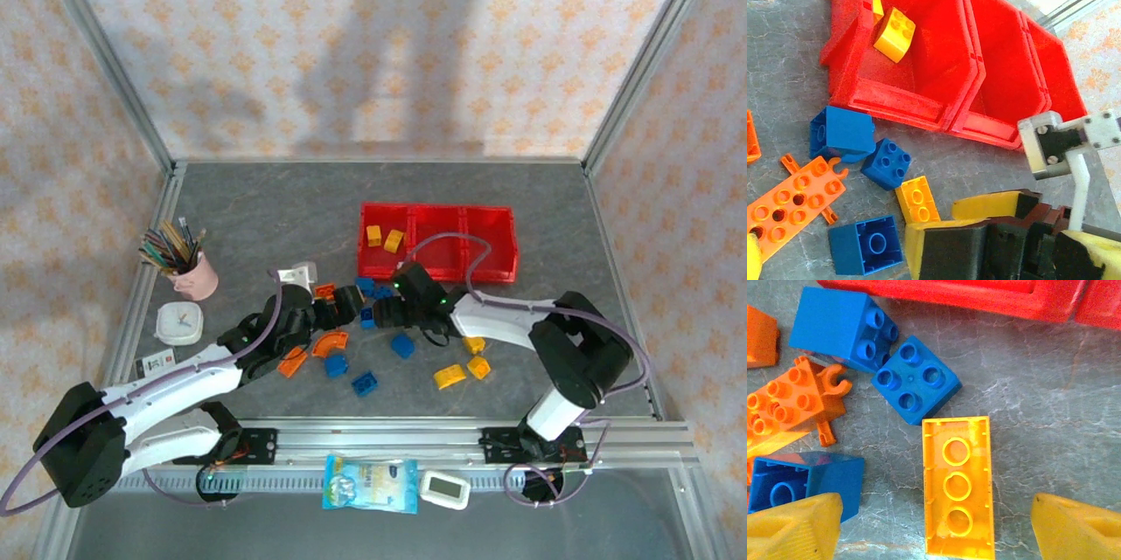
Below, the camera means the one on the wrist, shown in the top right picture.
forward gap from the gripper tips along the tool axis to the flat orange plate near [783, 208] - 7.9 cm
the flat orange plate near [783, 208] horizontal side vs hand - Left
